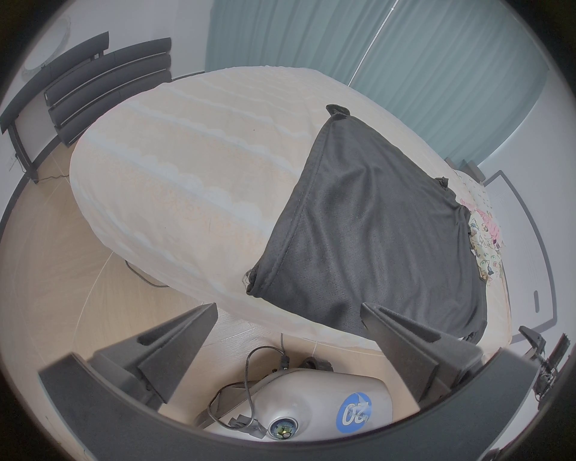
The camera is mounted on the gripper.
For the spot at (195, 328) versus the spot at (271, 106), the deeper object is the spot at (271, 106).
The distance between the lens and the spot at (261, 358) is 40cm.
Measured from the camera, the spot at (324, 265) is 12cm away.
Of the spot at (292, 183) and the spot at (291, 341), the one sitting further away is the spot at (291, 341).
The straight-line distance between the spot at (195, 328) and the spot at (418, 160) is 66cm.
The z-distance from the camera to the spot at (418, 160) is 40cm.
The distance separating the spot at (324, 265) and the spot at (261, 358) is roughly 48cm.
